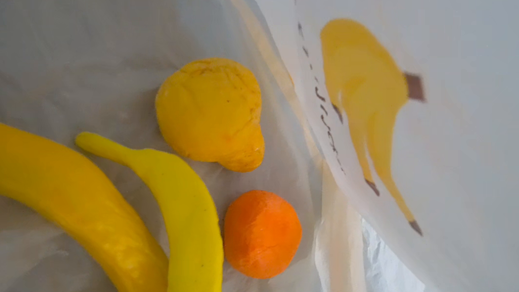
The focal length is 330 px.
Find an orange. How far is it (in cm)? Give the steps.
Location: (260, 221)
Edge pixels: (241, 271), (278, 196)
Size in pixels = √((278 - 241)² + (271 - 196)²) = 84 px
Actual size ≈ 5.6 cm
Depth = focal length · actual size / size in pixels = 330 · 5.6 / 84 = 22.0 cm
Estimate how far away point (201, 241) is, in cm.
16.4
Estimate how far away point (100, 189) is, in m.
0.154
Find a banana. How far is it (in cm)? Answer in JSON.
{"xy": [186, 203], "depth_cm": 16.7}
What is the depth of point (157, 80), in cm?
21.2
